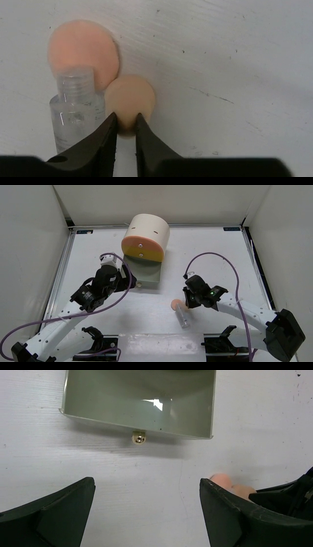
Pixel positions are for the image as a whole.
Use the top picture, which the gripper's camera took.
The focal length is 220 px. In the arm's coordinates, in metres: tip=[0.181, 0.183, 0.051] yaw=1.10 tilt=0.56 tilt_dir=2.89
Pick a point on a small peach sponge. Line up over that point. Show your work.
Small peach sponge: pixel (131, 99)
Where the gripper would land: (127, 117)
Error right in the picture ≈ 0.000 m
Error up in the picture ≈ 0.008 m
Picture right, in the arm's axes = (cos(yaw), sin(yaw)) = (cos(1.10), sin(1.10)) = (0.454, 0.891)
Picture up, in the arm's axes = (-sin(yaw), cos(yaw)) = (-0.891, 0.454)
Move = error right * picture right + error up * picture up = 0.000 * (0.454, 0.891) + 0.008 * (-0.891, 0.454) = (-0.007, 0.004) m
New position = tip + move = (0.181, 0.183) + (-0.007, 0.004) = (0.174, 0.187) m
Distance to move = sqrt((-0.007)^2 + 0.004^2) = 0.008 m
Lined up before the move (within 0.02 m)? 0.008 < 0.02, so yes
